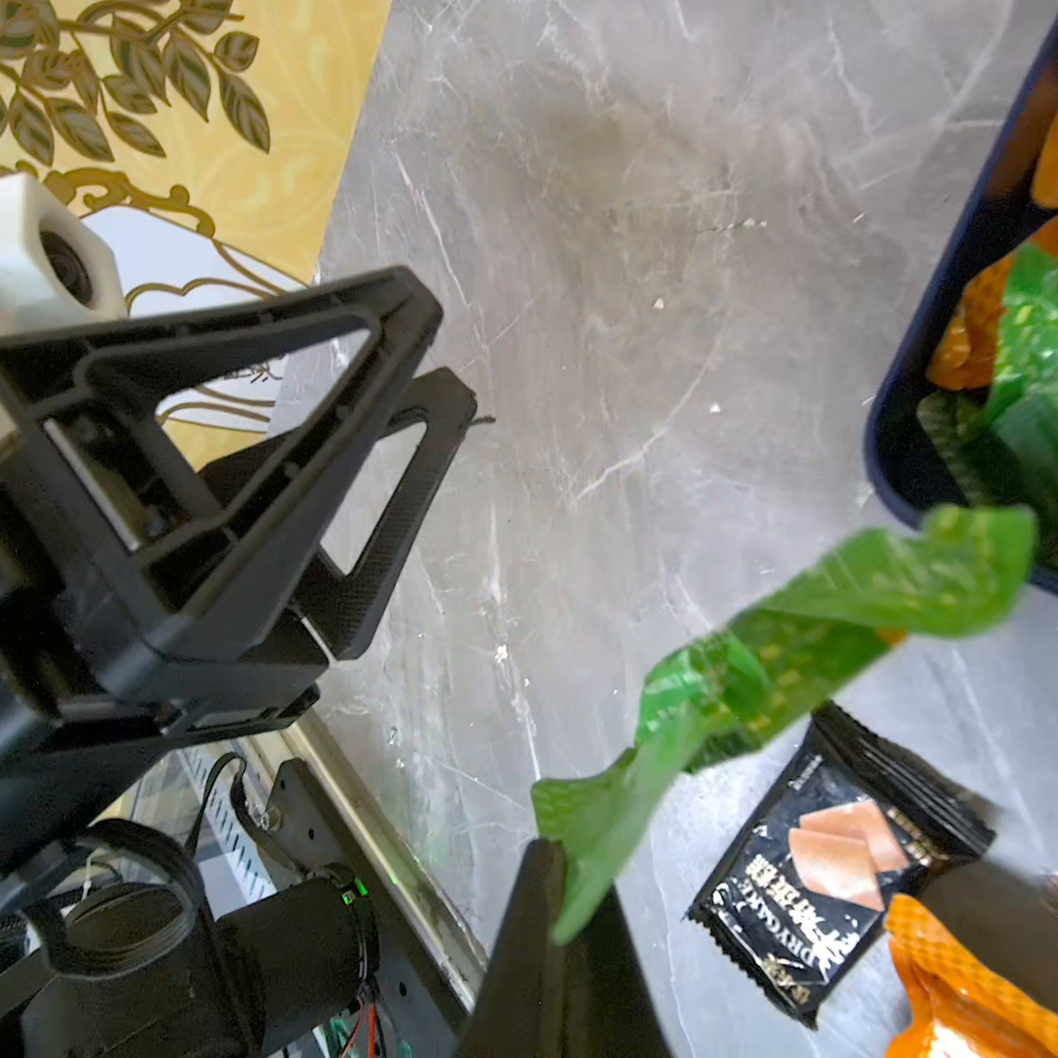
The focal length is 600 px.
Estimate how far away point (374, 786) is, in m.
0.333
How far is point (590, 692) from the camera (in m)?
0.250
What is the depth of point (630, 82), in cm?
26.0
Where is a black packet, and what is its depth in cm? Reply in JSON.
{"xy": [790, 909], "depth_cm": 18.4}
